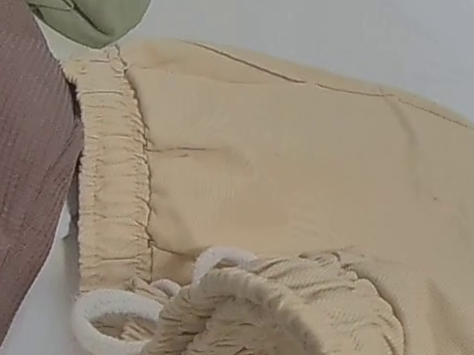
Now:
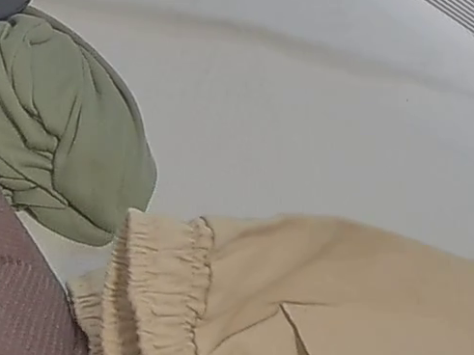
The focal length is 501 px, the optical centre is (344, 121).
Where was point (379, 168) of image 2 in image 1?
[347, 26]
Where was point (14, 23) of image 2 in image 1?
out of view
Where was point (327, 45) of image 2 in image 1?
out of view
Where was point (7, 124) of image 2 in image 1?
out of view
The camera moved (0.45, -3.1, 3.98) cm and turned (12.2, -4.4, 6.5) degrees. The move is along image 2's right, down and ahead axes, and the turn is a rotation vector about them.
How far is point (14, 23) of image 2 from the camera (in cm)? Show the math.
Match in image 1: out of view, so can't triangulate
Depth by eye ≈ 22.9 cm
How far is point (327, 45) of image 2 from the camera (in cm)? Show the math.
Match in image 1: out of view, so can't triangulate
Depth by eye ≈ 55.4 cm
